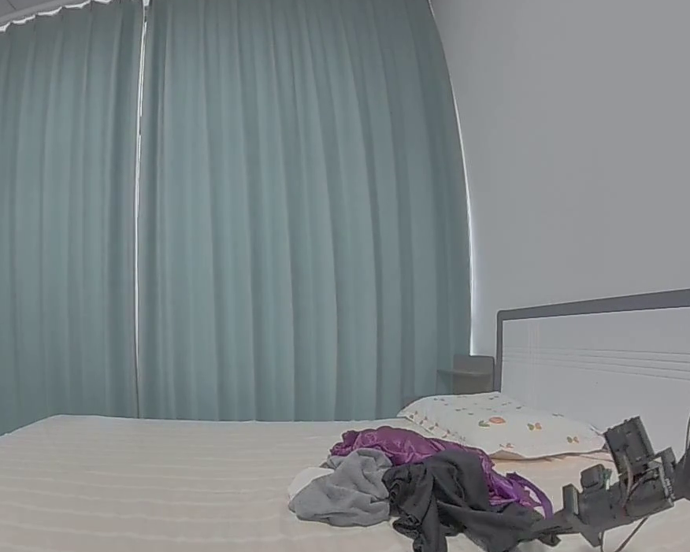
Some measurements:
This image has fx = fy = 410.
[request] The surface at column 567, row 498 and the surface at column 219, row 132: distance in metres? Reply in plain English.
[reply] I get 2.07 meters.
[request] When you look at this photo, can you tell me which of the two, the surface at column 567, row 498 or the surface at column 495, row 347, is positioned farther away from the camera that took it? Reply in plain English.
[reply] The surface at column 495, row 347 sits farther back.
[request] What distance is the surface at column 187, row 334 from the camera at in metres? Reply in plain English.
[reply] It's 1.84 meters away.
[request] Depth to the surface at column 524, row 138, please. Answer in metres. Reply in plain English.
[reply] Roughly 1.71 meters.
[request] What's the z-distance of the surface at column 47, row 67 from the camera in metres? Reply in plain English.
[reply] Roughly 1.94 meters from the viewpoint.
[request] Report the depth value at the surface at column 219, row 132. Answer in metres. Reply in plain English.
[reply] Its depth is about 2.04 meters.
